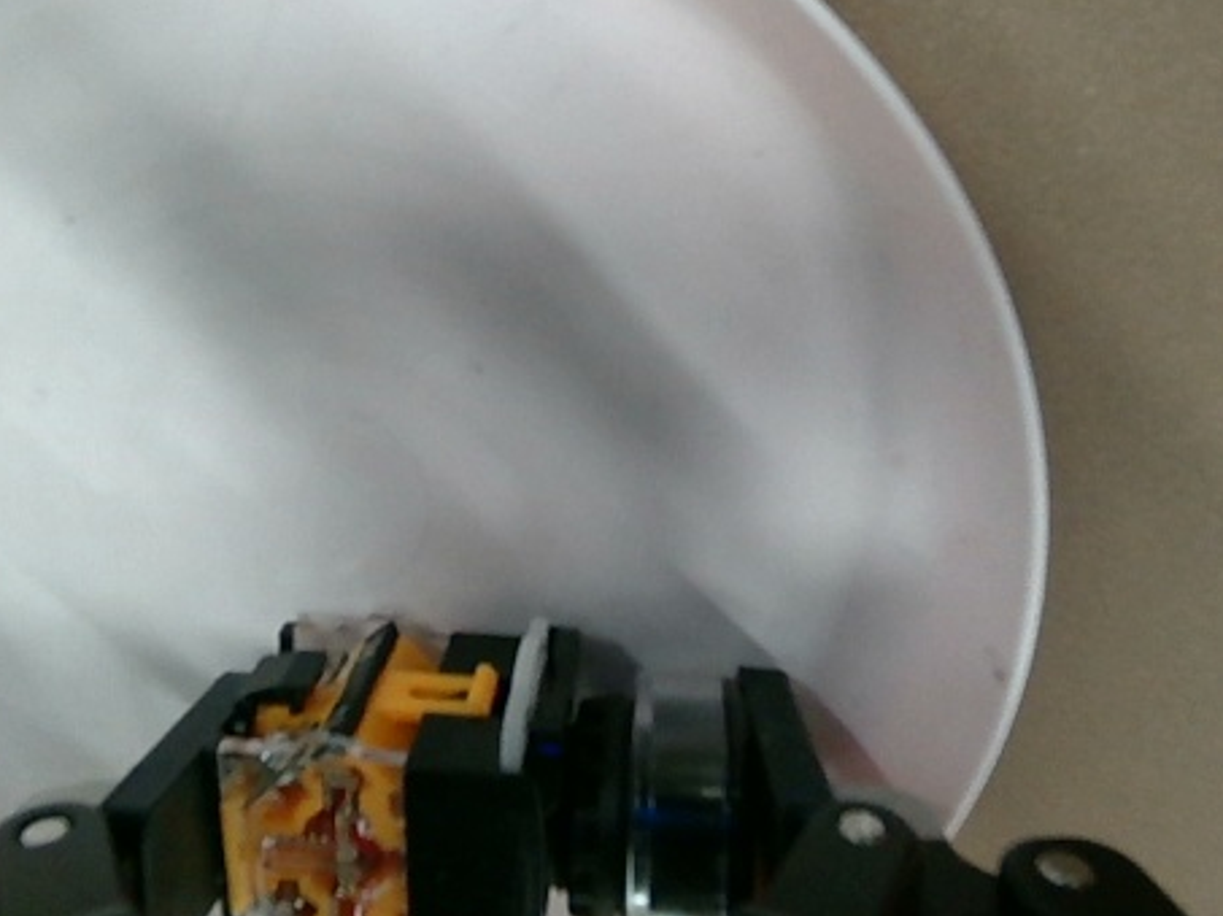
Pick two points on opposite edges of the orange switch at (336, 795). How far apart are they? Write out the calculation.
Real size ≈ 2.4 cm
Edges: (221, 749), (404, 822)
Size in pixels = √((404 - 221)² + (822 - 749)²) = 197 px
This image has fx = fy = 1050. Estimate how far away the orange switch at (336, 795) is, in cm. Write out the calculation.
Distance = focal length · real size / size in pixels = 1050 · 2.4 / 197 = 12.8 cm
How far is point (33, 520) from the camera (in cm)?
14.7
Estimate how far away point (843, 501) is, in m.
0.132
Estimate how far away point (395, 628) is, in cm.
14.5
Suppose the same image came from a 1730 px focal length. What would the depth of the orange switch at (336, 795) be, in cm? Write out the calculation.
Distance = focal length · real size / size in pixels = 1730 · 2.4 / 197 = 21.1 cm
